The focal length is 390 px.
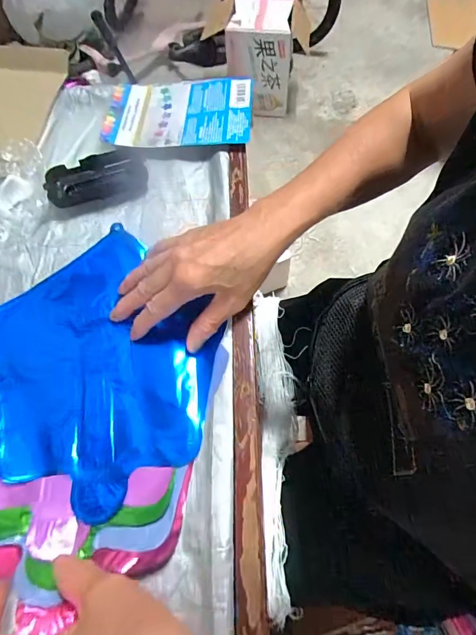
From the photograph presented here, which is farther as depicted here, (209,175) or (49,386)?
(209,175)

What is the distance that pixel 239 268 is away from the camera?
1.082ft

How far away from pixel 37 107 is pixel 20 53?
0.07 m

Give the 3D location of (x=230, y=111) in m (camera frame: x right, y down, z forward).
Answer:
(-0.009, -0.252, 0.458)

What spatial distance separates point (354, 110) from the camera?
150.6 cm

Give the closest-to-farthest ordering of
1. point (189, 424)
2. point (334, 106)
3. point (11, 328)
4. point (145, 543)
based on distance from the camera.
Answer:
1. point (145, 543)
2. point (189, 424)
3. point (11, 328)
4. point (334, 106)

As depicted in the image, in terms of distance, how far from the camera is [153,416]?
35.4 centimetres

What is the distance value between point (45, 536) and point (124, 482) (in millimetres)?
63

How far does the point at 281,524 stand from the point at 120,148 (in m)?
0.49

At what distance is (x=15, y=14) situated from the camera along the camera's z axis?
4.925ft

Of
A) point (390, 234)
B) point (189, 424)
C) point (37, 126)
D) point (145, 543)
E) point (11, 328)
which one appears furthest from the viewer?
point (390, 234)

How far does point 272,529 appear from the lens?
1.608 feet

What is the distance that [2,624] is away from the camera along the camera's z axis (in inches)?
10.71

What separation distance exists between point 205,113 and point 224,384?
33.8 centimetres

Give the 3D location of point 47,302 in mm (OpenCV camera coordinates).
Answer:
(-190, -17, 401)

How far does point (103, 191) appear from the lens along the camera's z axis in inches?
17.77

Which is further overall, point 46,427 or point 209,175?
point 209,175

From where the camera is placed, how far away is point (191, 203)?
1.449 ft

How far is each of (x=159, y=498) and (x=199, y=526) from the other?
38mm

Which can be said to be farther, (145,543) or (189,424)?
(189,424)

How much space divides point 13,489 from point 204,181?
348 mm

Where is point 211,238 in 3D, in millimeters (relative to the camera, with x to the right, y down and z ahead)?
(-23, -69, 334)

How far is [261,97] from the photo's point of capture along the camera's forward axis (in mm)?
1409
